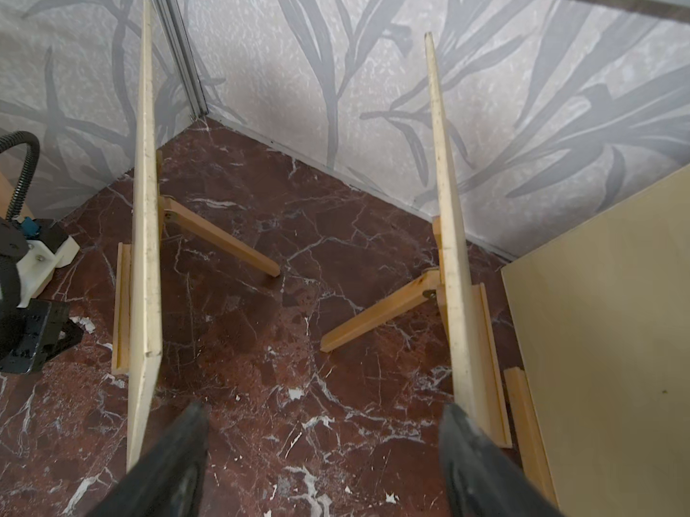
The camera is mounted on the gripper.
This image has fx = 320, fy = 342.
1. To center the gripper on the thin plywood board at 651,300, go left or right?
right
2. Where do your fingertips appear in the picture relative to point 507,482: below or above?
above
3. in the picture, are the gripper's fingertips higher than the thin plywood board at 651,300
no
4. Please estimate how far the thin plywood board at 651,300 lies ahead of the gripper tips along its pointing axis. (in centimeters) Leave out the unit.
19.4
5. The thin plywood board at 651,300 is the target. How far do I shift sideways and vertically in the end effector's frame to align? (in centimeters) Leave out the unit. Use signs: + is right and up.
(32.2, -10.8)
